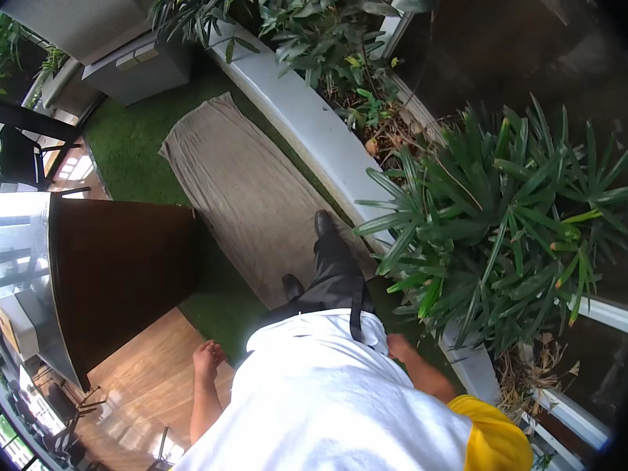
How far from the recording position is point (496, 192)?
1.254 feet

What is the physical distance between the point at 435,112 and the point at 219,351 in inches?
43.98

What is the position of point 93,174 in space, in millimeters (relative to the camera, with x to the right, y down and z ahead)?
(-1653, -448, 1208)

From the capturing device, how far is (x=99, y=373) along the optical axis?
3.955ft

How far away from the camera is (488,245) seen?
46.3cm

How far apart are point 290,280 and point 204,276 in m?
0.477

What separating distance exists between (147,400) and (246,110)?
229.7 cm

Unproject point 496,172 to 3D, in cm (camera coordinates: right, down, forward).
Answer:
(37.5, -12.4, 37.8)

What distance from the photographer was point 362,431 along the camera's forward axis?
175mm

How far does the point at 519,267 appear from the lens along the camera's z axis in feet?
0.947

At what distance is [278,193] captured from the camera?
4.119ft

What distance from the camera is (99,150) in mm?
1143

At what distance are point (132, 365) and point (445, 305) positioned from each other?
77.81 inches

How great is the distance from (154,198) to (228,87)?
81.3 centimetres

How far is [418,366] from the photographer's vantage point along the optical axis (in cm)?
47.9

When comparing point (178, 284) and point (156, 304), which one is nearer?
point (156, 304)

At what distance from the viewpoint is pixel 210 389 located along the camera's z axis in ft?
1.463

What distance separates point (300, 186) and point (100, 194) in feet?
4.462

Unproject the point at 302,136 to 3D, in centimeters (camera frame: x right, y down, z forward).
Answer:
(-3.9, -35.5, 82.2)
